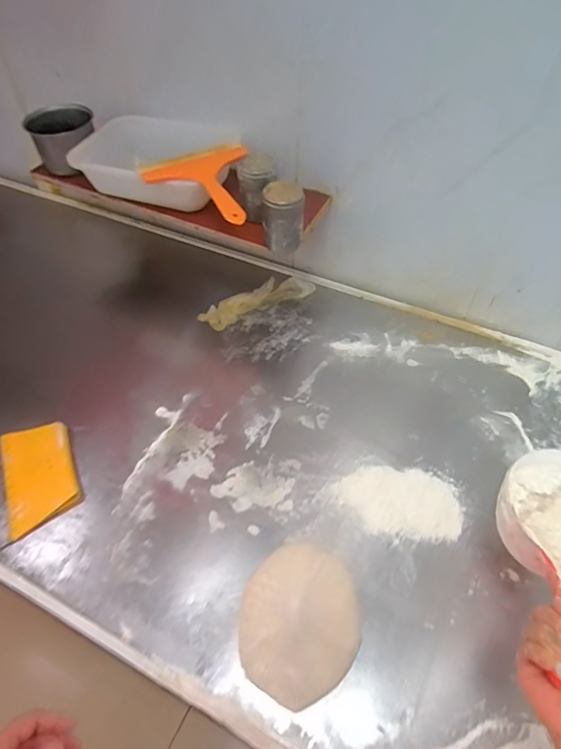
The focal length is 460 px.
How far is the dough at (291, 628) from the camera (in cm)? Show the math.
Edges: (297, 543), (297, 712)
Real size ≈ 21.4 cm
Apparent size = 712 - 543 = 169 px
Distance = focal length * real size / apparent size = 460 * 21.4 / 169 = 58.2 cm
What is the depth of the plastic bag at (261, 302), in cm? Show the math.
Edges: (201, 322), (306, 281)
Real size ≈ 24.2 cm
Apparent size = sqrt((306 - 201)^2 + (322 - 281)^2) = 113 px
Distance = focal length * real size / apparent size = 460 * 24.2 / 113 = 98.5 cm
